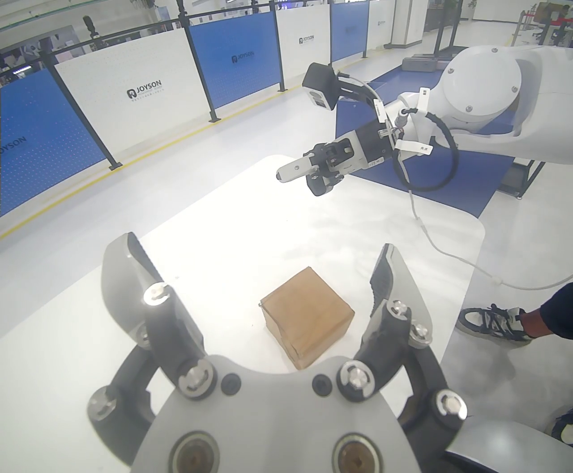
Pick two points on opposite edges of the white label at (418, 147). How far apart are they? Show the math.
True size ~ 4.2 cm
Edge pixels: (395, 143), (432, 150)
Size in the image = sqrt((432 - 395)**2 + (150 - 143)**2) = 38 px
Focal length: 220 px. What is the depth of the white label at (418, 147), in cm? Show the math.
Depth = focal length * true size / size in the image = 220 * 4.2 / 38 = 24.3 cm
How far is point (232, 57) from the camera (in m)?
2.814
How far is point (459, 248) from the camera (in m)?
0.372
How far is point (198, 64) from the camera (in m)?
2.615
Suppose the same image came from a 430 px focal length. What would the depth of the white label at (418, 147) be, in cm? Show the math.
Depth = focal length * true size / size in the image = 430 * 4.2 / 38 = 47.5 cm
